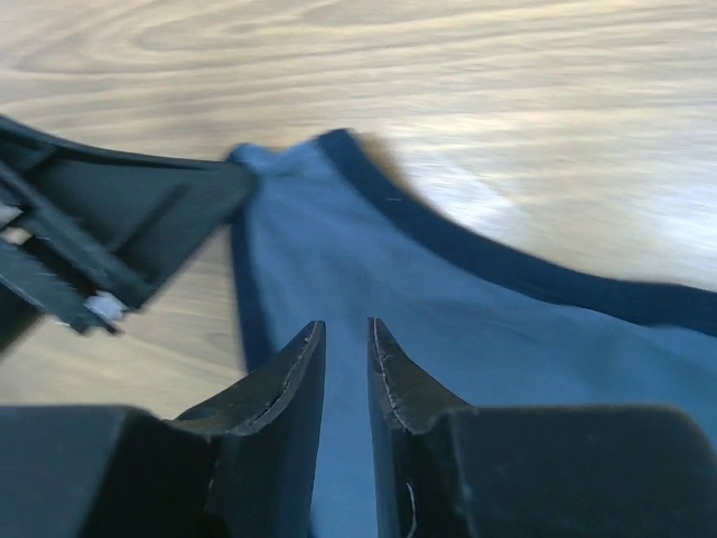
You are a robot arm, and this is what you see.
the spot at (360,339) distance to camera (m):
0.207
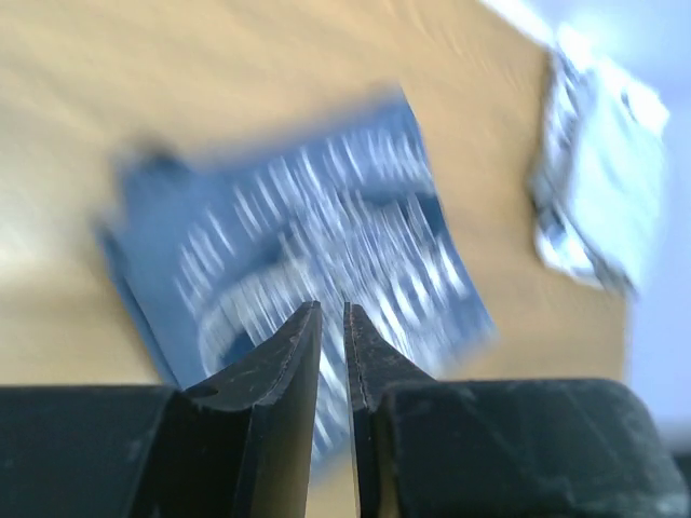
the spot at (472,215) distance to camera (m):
0.420
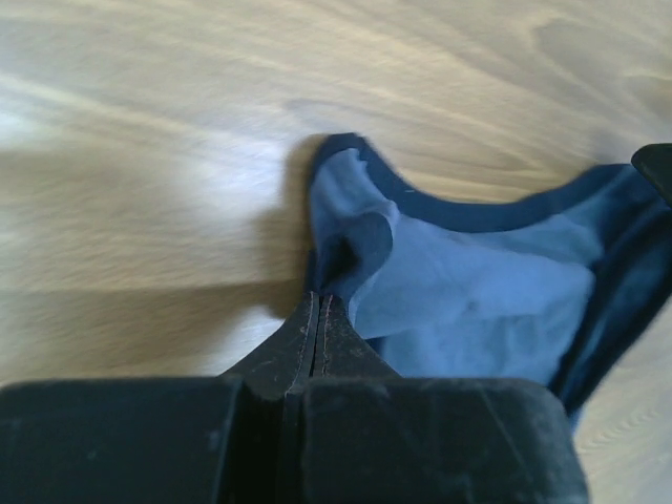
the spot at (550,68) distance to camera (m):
0.233
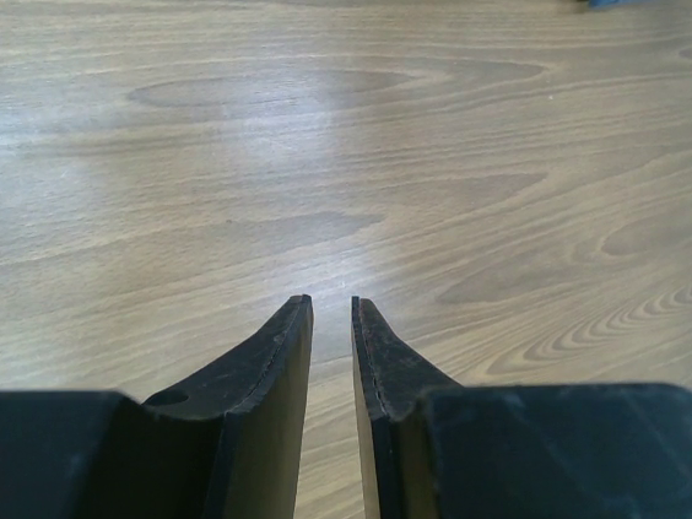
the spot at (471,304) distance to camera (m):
0.335
